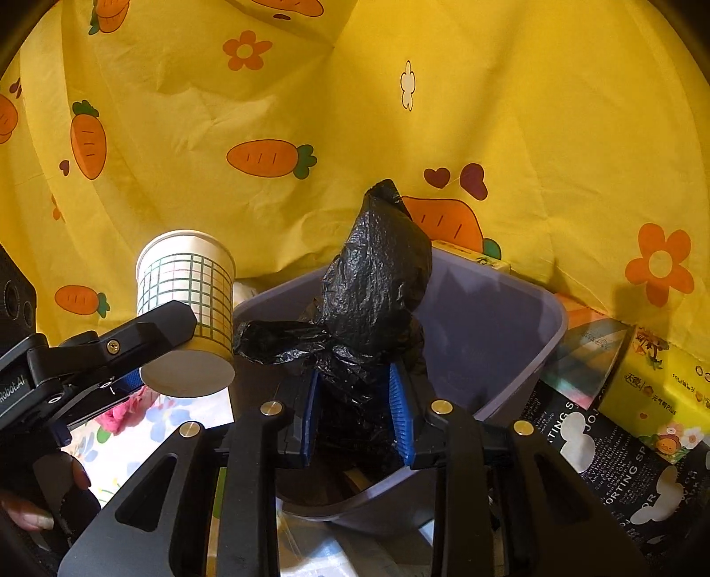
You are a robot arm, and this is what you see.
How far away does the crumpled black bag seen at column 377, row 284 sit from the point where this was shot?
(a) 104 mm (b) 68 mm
(a)
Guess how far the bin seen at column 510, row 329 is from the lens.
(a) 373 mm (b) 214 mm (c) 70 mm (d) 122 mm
(b)
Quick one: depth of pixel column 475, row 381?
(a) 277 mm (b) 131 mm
(a)
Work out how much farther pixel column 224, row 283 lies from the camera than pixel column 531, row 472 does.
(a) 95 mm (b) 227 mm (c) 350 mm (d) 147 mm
(a)
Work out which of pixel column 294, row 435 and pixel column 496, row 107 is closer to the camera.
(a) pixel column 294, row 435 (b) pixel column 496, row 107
(a)
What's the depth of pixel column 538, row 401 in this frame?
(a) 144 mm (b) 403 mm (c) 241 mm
(c)
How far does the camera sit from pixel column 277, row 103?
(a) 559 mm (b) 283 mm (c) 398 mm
(c)
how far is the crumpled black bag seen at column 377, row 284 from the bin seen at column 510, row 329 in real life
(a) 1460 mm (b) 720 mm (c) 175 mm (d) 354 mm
(c)
